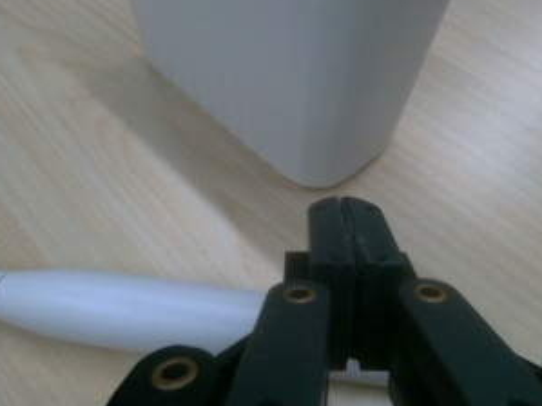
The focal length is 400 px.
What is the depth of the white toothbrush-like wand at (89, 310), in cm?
12.6
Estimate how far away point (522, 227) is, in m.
0.186
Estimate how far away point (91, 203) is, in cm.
17.0
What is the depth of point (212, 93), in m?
0.182
